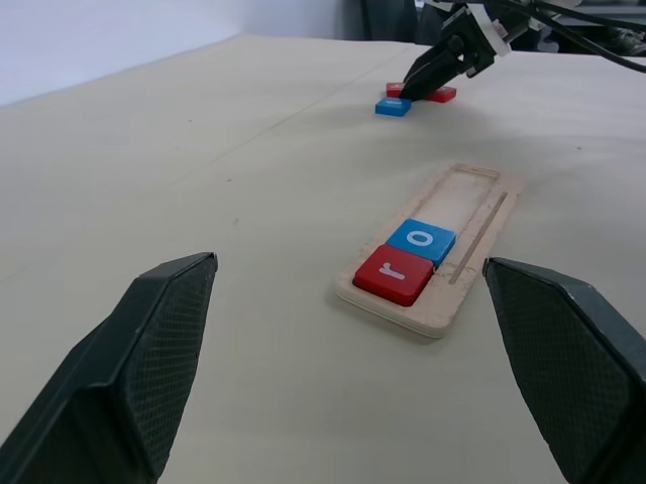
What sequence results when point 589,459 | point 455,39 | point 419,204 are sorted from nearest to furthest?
point 589,459, point 419,204, point 455,39

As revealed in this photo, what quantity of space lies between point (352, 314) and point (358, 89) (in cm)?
40.7

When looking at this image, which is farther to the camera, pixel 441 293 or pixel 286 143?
pixel 286 143

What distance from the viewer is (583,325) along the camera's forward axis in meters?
0.07

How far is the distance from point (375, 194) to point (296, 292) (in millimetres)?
117

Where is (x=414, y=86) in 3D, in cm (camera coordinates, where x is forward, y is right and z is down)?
(43.3, 10.0, -17.3)

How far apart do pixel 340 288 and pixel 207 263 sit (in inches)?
4.78

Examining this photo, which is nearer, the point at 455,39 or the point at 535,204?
the point at 535,204

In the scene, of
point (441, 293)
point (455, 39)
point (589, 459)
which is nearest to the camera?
point (589, 459)

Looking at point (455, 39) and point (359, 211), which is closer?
point (359, 211)

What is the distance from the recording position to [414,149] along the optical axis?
363mm

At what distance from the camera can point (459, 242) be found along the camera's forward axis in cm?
24.1

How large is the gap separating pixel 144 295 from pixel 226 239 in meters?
0.19

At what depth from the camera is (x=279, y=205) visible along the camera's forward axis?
29.5 centimetres

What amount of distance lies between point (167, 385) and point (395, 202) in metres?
0.24

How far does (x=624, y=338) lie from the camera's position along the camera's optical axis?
62mm

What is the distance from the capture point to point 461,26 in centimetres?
37.4

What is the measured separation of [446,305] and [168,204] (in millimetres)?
218

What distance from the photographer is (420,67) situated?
1.402 ft

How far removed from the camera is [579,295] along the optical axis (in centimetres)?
7.1

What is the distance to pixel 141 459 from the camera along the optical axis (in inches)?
2.52

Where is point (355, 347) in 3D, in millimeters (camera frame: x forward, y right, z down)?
(187, 15, 49)

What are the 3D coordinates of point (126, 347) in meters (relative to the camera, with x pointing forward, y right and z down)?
(0.060, -0.030, 0.016)
